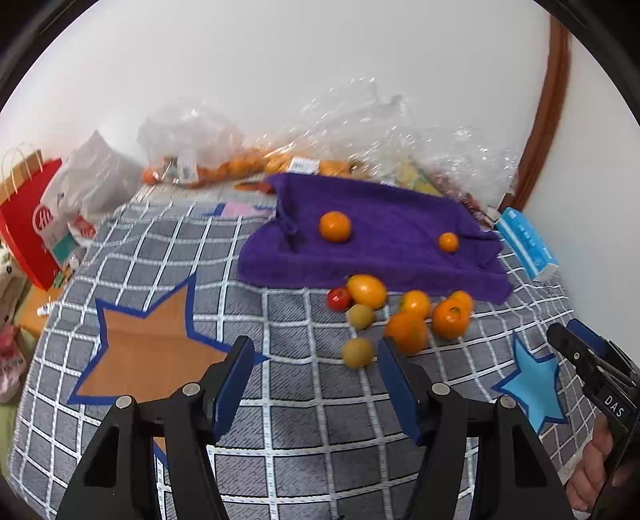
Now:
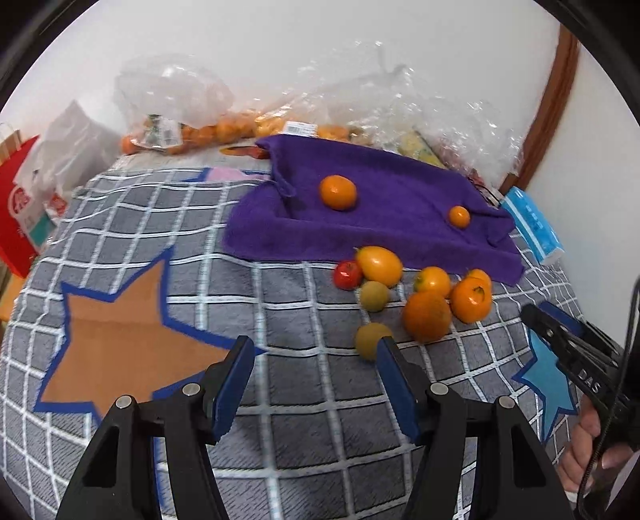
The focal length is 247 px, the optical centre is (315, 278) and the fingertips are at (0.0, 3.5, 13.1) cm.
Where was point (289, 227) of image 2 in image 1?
[291, 259]
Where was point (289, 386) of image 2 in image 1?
[286, 385]
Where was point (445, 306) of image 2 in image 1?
[423, 325]
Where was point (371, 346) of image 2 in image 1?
[356, 357]
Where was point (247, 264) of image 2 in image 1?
[257, 290]
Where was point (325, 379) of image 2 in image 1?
[316, 381]
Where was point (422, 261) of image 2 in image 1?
[408, 286]
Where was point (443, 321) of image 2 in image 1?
[422, 337]
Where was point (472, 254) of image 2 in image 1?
[457, 277]
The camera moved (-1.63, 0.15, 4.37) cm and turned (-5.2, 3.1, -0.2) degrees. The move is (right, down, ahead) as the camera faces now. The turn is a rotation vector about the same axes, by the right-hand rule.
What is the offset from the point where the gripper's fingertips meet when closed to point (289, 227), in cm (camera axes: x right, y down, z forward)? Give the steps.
Match in image 1: (291, 259)
Lens distortion: small
With the camera's turn undone = (291, 259) rotated by (5.2, -3.1, 0.2) degrees = (277, 236)
Shift in x = 277 - 289 = -12 px
Pixels from centre = 277 - 315 = -38 px
Depth = (focal length × move right - pixels from centre × move ahead) / shift = (247 × (-1.63) - (-38) × 4.37) / (-12) = (-402.61 - (-166.06)) / (-12) = -236.55 / (-12) = 19.7 cm
Right of the camera = (x - centre x) × depth / focal length = (289 - 315) × 19.7 / 247 = -2.1 cm
Down from the camera = (y - centre y) × depth / focal length = (227 - 278) × 19.7 / 247 = -4.1 cm
From the fingertips = (right, down, depth) - fingertips = (-2.1, -4.1, 19.7) - (0.0, 3.5, 13.1) = (-2.1, -7.6, 6.6) cm
Between the fingers? no
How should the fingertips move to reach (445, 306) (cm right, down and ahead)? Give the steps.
Match in image 1: (423, 325)
Lens distortion: too large to triangulate
Estimated depth ≈ 17.4 cm
Right of the camera ≈ 10.2 cm
Down from the camera ≈ 2.2 cm
From the fingertips = (right, down, depth) - fingertips = (10.2, 2.2, 17.4) - (0.0, 3.5, 13.1) = (10.2, -1.3, 4.3) cm
Between the fingers? no
